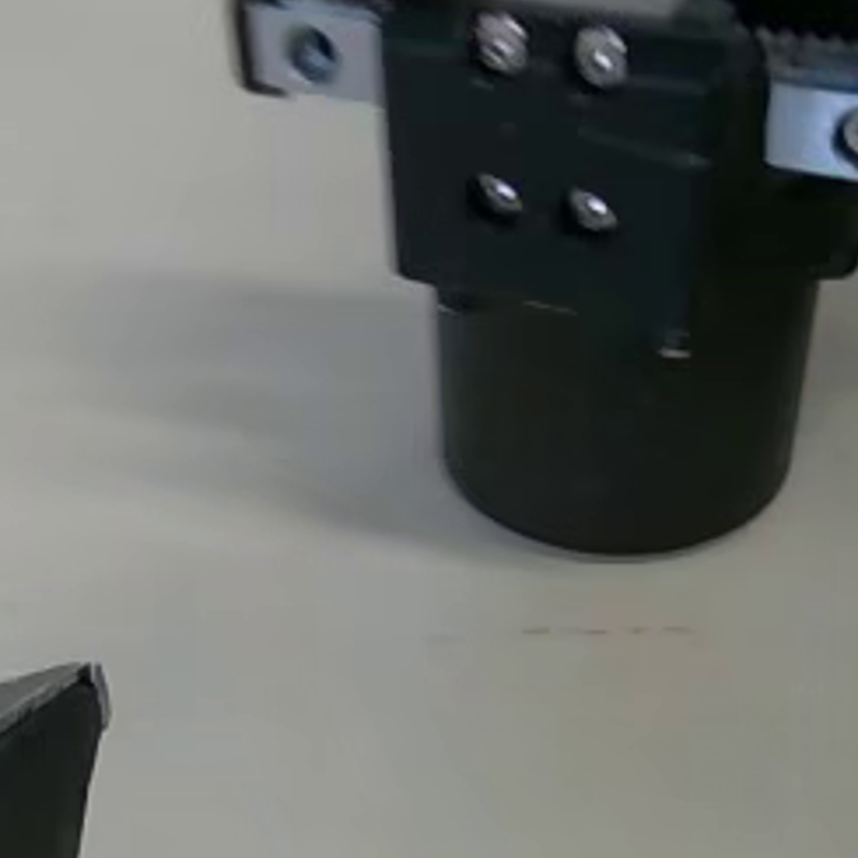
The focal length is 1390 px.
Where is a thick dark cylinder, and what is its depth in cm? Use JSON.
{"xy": [593, 436], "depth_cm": 16.1}
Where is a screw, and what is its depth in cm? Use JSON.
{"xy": [502, 40], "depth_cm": 12.9}
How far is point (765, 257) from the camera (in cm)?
14.5
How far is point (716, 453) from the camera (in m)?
0.165
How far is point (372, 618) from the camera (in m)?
0.168
